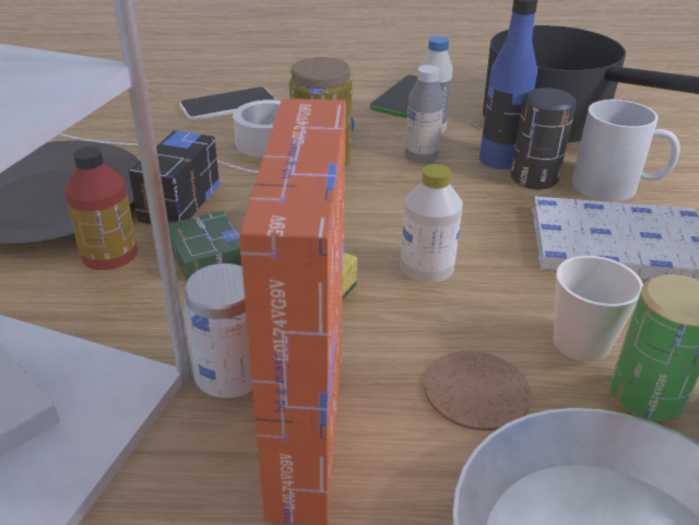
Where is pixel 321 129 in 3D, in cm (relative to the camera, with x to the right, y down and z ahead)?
(-2.0, -9.5, 50.9)

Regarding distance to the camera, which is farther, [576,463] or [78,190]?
[78,190]

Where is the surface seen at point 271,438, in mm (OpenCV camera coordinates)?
(-56, 125, 504)

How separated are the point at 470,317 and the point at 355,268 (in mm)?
135

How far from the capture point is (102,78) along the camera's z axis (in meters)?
0.475

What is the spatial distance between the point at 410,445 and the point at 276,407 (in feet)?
0.617

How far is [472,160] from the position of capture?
1.056 meters

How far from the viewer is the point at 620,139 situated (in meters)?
0.916

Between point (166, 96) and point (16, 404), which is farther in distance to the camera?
point (166, 96)

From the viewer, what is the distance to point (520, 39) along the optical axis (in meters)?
0.938

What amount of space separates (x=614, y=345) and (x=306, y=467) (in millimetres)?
378

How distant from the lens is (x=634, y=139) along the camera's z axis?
36.01 inches

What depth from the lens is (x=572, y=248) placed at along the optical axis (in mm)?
844

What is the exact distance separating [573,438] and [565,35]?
799mm

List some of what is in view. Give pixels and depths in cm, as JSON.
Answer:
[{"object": "phone", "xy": [222, 103], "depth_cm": 119.0}, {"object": "jar", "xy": [218, 330], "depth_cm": 61.0}, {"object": "can", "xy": [666, 346], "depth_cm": 60.7}, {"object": "book", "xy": [626, 237], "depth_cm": 86.4}]

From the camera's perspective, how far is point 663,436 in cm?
59.5

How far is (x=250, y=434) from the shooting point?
0.633 metres

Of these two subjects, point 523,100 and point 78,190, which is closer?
point 78,190
